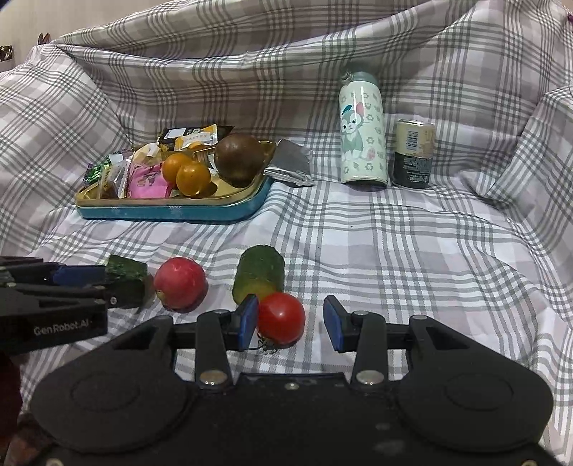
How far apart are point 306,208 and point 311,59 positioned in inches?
8.74

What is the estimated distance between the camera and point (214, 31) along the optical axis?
334 mm

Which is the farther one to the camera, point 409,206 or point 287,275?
point 409,206

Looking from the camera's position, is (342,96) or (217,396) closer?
(217,396)

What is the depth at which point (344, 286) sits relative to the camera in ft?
0.69

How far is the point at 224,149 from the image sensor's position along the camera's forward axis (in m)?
0.30

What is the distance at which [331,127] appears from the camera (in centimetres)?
41.4

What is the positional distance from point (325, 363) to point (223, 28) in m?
0.47

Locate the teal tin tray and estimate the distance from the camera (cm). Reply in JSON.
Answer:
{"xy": [172, 212], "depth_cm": 28.2}

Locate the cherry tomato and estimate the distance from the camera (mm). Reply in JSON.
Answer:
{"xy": [281, 318], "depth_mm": 162}

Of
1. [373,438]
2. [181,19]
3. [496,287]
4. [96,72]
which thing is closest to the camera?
[373,438]

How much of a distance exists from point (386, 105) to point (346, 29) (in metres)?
0.14

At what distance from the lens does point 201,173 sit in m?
0.26

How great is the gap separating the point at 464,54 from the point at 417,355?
397 millimetres

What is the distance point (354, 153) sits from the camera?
12.87 inches

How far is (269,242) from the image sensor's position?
245 millimetres

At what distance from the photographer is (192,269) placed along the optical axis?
0.19m

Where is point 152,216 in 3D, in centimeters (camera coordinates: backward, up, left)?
(-28.9, 2.5, 17.0)

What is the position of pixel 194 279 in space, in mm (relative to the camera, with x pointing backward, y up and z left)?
(-190, -32, 75)
